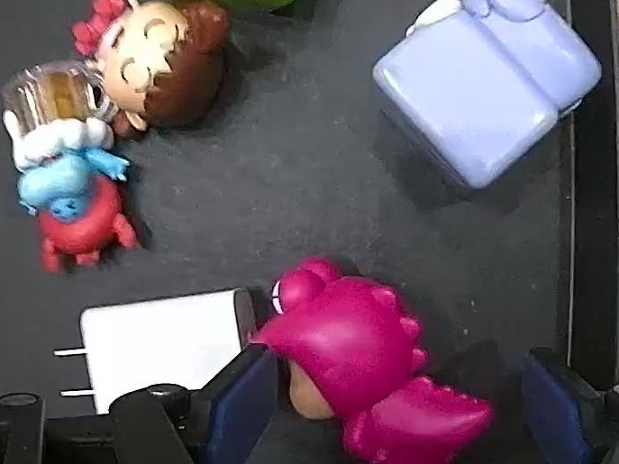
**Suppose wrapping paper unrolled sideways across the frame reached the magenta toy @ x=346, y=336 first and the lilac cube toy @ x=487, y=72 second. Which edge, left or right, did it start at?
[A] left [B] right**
A

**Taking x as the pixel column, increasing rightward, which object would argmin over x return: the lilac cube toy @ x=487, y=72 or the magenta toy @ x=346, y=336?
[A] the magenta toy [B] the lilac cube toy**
A

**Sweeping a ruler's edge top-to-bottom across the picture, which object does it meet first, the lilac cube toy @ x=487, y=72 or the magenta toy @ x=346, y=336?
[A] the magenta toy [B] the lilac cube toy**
B

